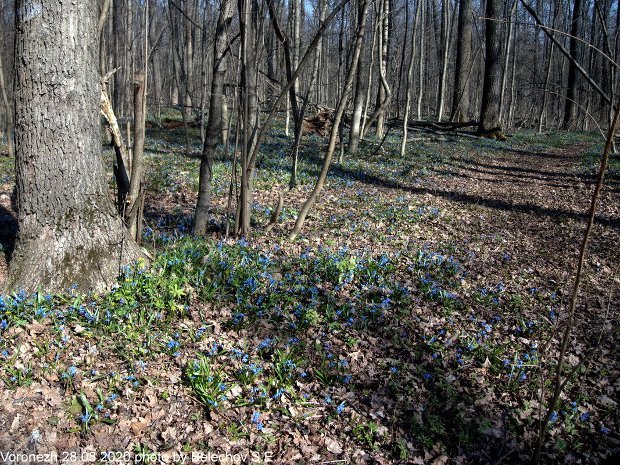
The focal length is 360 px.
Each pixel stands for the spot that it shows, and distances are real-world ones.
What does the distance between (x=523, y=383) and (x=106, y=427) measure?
358 centimetres

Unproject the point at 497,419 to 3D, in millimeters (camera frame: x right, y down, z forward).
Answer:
(1591, 1583, 3047)

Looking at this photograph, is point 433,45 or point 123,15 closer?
point 123,15

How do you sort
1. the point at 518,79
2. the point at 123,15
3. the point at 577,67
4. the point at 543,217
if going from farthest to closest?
the point at 518,79 > the point at 123,15 > the point at 543,217 > the point at 577,67

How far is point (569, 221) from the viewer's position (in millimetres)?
7406

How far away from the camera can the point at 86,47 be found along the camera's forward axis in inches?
132

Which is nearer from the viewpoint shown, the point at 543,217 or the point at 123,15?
the point at 543,217

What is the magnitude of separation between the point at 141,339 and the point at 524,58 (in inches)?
1691

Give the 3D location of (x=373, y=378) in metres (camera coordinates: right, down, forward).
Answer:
(0.60, 1.36, 3.35)

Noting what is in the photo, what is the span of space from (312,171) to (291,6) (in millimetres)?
5050

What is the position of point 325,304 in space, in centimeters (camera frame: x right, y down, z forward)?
(18, 85, 422)

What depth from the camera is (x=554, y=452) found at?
9.16 feet

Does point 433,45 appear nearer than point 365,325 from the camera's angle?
No

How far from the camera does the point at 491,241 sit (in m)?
6.45

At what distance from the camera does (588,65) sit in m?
31.9

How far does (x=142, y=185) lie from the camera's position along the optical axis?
14.2 ft

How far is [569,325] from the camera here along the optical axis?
77.3 inches

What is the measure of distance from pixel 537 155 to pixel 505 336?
45.6 ft

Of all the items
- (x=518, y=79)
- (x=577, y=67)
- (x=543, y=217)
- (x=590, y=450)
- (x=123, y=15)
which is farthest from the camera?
(x=518, y=79)

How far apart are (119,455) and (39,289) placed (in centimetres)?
182

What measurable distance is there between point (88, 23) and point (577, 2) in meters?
31.6

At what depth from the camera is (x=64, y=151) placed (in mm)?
3322

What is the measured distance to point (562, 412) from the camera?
311cm
